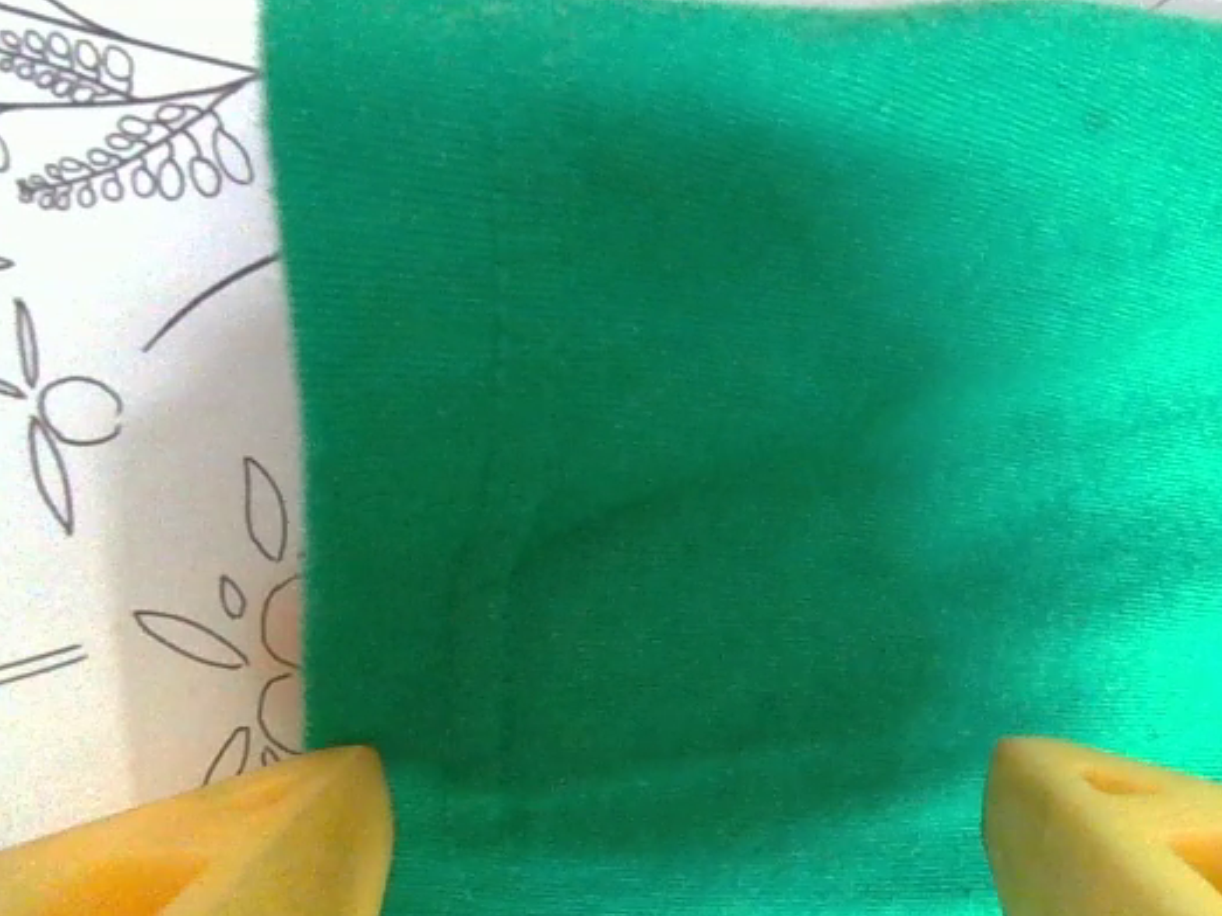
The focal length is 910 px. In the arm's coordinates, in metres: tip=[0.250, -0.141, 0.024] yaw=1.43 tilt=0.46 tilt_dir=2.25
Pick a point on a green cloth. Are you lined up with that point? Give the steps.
Green cloth: at (825, 400)
Spot straight below the gripper: (668, 757)
Offset right in the picture ≈ 0.019 m
Offset up in the picture ≈ 0.039 m
Picture right, in the arm's axes = (cos(yaw), sin(yaw)) = (cos(1.43), sin(1.43)) = (0.140, 0.990)
Picture up, in the arm's axes = (-sin(yaw), cos(yaw)) = (-0.990, 0.140)
Move = offset right × picture right + offset up × picture up = 0.019 × (0.140, 0.990) + 0.039 × (-0.990, 0.140) = (-0.036, 0.024) m
Target = tip + move = (0.250, -0.141) + (-0.036, 0.024) = (0.214, -0.117) m
Distance to move = √((-0.036)² + 0.024²) = 0.043 m
Lined up (within 0.02 m)? 0.043 ≥ 0.02, so no
